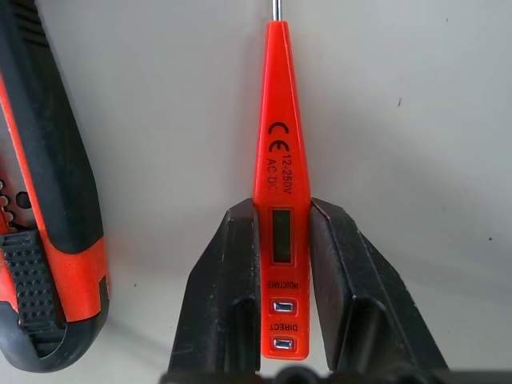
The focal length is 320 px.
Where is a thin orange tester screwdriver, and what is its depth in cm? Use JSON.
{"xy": [282, 198], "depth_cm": 8.7}
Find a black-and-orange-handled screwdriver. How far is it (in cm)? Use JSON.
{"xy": [54, 292], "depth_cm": 9.5}
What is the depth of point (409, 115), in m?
0.090
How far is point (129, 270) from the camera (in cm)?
10.8
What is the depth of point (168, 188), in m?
0.100
